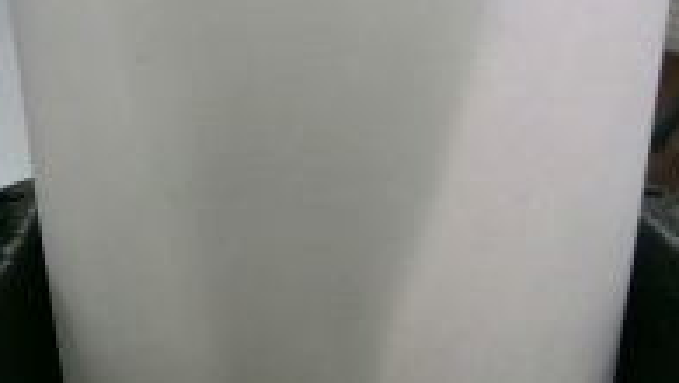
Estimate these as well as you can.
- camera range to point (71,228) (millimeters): 73
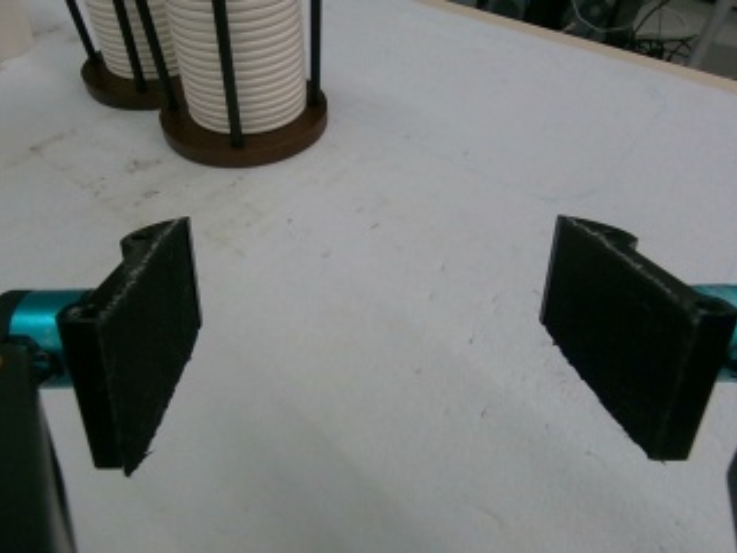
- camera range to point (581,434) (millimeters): 188
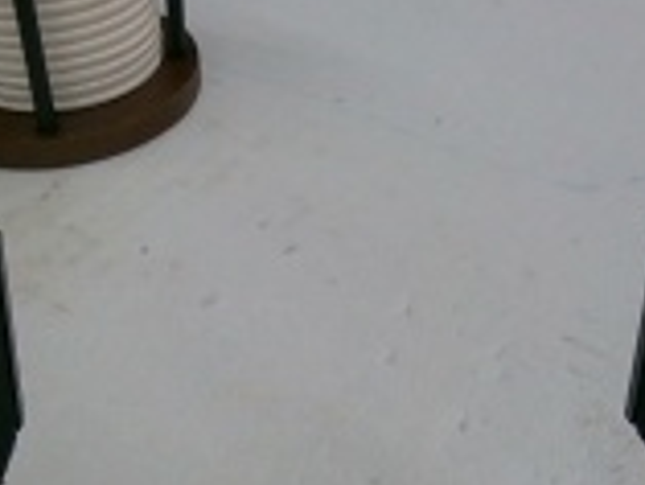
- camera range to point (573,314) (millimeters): 252
